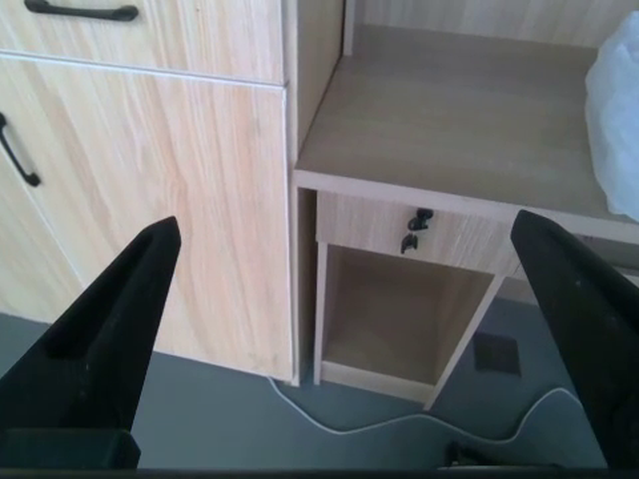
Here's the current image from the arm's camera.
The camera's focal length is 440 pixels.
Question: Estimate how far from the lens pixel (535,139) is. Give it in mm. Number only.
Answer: 574

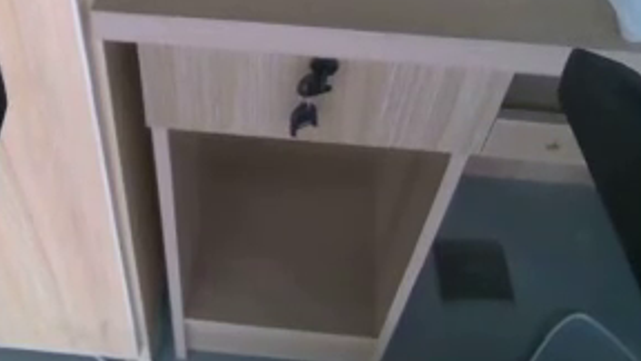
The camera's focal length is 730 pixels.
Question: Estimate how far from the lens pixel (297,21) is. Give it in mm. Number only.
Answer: 484

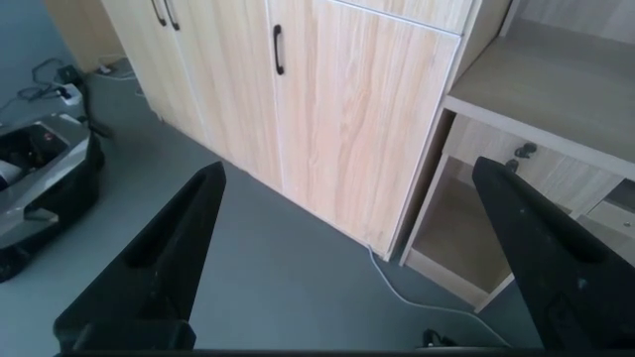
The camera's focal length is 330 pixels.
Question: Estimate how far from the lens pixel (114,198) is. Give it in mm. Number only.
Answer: 1118

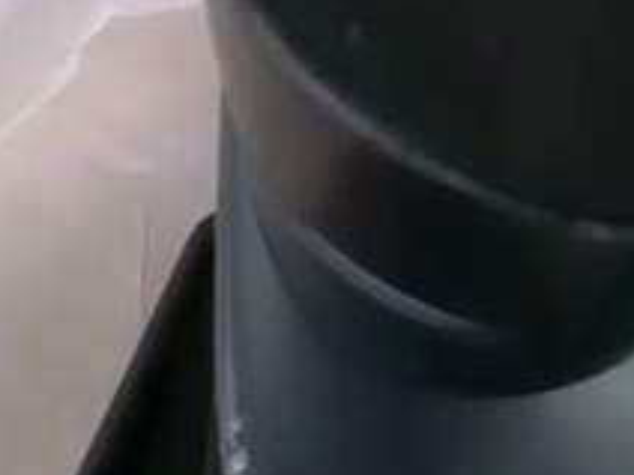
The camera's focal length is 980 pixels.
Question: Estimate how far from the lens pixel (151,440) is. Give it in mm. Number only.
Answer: 92

